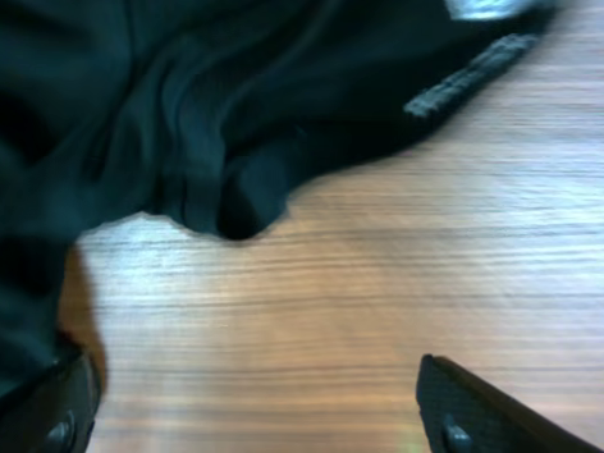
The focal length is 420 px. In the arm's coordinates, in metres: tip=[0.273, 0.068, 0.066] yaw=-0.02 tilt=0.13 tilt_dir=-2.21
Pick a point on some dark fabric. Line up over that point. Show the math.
Dark fabric: at (68, 109)
Spot straight below the gripper: (280, 216)
Error right in the image ≈ -0.076 m
Error up in the image ≈ 0.038 m
Image right, in the arm's axes = (cos(yaw), sin(yaw)) = (cos(-0.02), sin(-0.02)) = (1.000, -0.020)
Image up, in the arm's axes = (-sin(yaw), cos(yaw)) = (0.020, 1.000)
Move = error right * image right + error up * image up = -0.076 * (1.000, -0.020) + 0.038 * (0.020, 1.000) = (-0.075, 0.040) m
New position = tip + move = (0.273, 0.068) + (-0.075, 0.040) = (0.198, 0.108) m
Length of the move = sqrt((-0.075)^2 + 0.040^2) = 0.085 m
Already lined up (within 0.02 m)? 0.085 >= 0.02, so no
